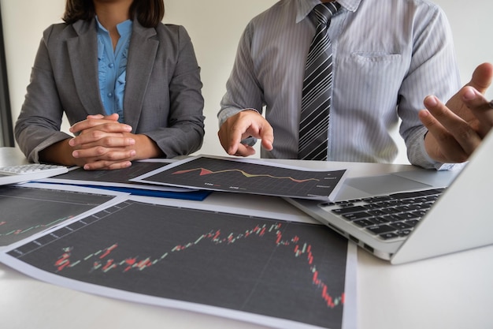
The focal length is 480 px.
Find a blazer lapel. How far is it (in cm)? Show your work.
Pixel: (139, 71)
Opposite edges: (134, 132), (145, 28)
Apparent size = sqrt((145 - 134)**2 + (132 - 28)**2) = 105 px
Real size ~ 24.1 cm
Distance = focal length * real size / apparent size = 480 * 24.1 / 105 = 110.2 cm
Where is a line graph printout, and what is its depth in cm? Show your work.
Pixel: (247, 177)
Opposite edges: (134, 178), (340, 183)
Apparent size = sqrt((340 - 134)**2 + (183 - 178)**2) = 206 px
Real size ~ 31.2 cm
Distance = focal length * real size / apparent size = 480 * 31.2 / 206 = 72.7 cm
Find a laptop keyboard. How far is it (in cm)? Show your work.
Pixel: (386, 212)
Opposite edges: (321, 206), (439, 195)
Apparent size = sqrt((439 - 321)**2 + (206 - 195)**2) = 119 px
Real size ~ 14.8 cm
Distance = focal length * real size / apparent size = 480 * 14.8 / 119 = 59.7 cm
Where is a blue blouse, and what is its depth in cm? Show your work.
Pixel: (113, 67)
Opposite edges: (116, 25), (118, 120)
Apparent size = sqrt((118 - 116)**2 + (120 - 25)**2) = 95 px
Real size ~ 22.4 cm
Distance = focal length * real size / apparent size = 480 * 22.4 / 95 = 113.2 cm
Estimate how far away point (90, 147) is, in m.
0.84
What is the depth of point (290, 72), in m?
1.04
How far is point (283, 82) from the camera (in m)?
1.04
